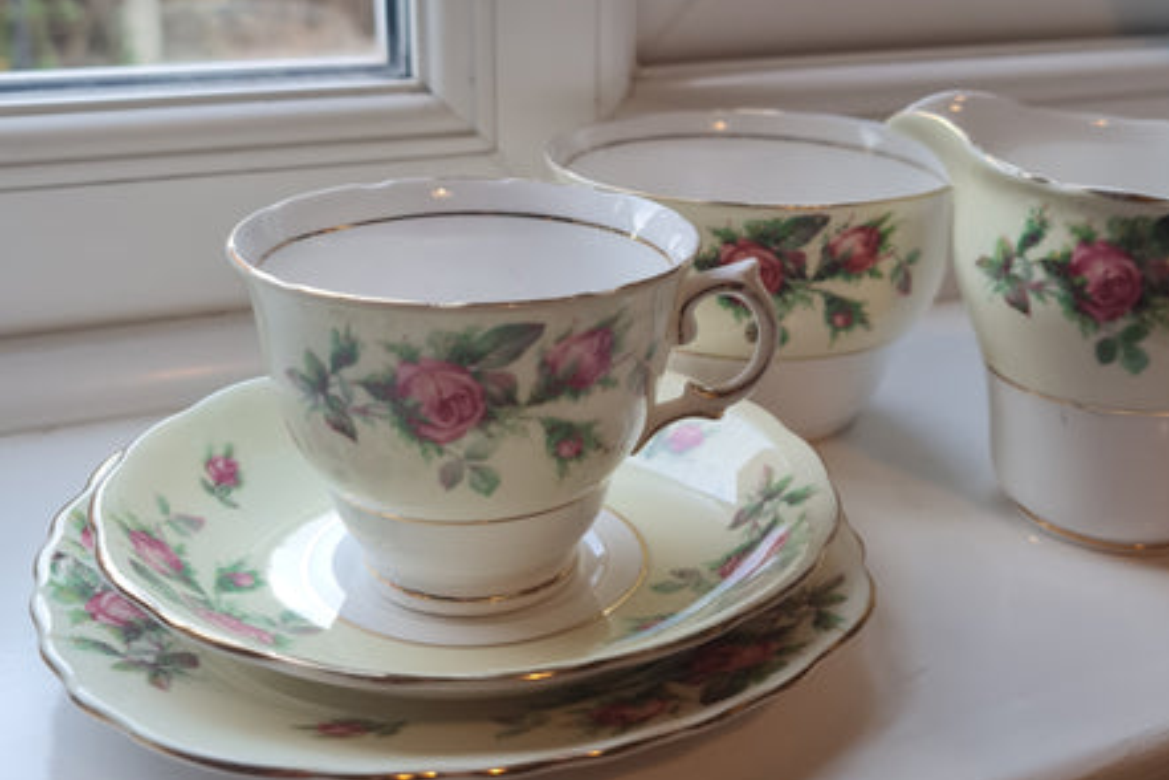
**How big is the teacup handle @ (685,322) along its longest side? Roughly is fine.**
It comes to about 4 centimeters.

**Camera-to-teacup handle @ (685,322) range? Roughly is fine.**
Roughly 47 centimeters from the viewpoint.

**Estimate the real-world distance between the teacup @ (478,364) and the saucer @ (406,730). Roughly is fine.**
About 7 centimeters apart.

**Is the teacup handle @ (685,322) small enough across to fit a 0.9 centimeters opening? Yes or no?**
no

